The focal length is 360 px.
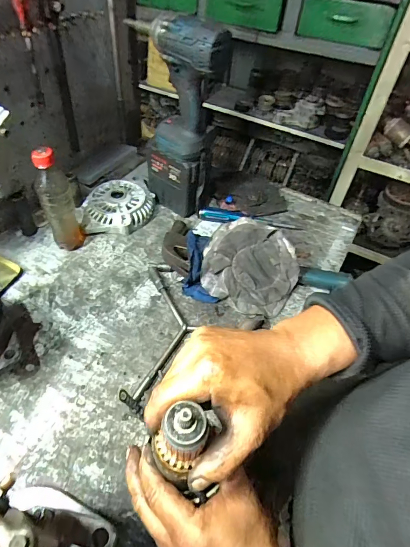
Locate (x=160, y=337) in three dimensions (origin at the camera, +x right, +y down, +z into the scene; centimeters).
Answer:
(-7.1, 10.0, 54.8)

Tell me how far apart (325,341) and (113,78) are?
2.302ft

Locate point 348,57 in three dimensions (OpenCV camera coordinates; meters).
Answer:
(0.464, -0.705, 1.198)

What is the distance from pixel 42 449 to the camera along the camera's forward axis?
17.04 inches

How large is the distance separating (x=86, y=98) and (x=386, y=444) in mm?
744

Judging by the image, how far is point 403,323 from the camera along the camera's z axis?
1.043 feet

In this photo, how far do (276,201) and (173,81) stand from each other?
0.329 metres

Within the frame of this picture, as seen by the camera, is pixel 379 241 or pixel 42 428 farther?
pixel 379 241

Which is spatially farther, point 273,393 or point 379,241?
point 379,241

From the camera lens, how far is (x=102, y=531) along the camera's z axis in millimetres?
272

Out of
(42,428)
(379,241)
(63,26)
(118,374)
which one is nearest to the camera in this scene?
(42,428)

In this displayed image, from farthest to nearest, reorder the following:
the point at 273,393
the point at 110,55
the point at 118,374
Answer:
1. the point at 110,55
2. the point at 118,374
3. the point at 273,393

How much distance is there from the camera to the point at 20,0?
0.486 m

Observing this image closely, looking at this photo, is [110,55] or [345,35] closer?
[110,55]

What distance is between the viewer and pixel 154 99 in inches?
64.81

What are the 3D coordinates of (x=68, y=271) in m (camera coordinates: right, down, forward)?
(-0.244, -0.003, 0.616)

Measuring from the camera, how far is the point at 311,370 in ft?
0.961

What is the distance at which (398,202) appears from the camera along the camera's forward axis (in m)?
1.327

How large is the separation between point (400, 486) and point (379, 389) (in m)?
0.070

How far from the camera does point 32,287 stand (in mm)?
588

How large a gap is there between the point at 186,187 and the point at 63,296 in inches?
11.74

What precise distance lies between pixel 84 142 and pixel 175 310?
0.423 m

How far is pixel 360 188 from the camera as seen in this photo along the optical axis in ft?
4.348
